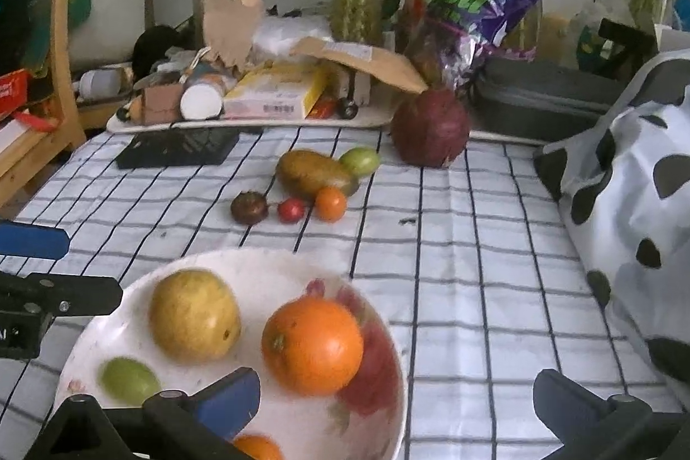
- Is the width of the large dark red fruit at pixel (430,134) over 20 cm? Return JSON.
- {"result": false}
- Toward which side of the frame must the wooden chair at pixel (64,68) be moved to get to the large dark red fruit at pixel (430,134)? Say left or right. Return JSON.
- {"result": "right"}
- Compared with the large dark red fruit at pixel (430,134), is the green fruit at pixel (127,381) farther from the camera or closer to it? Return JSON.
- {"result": "closer"}
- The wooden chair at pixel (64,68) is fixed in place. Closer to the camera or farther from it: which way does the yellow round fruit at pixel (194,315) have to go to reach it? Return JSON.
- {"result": "farther"}
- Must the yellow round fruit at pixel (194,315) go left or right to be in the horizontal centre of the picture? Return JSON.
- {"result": "right"}
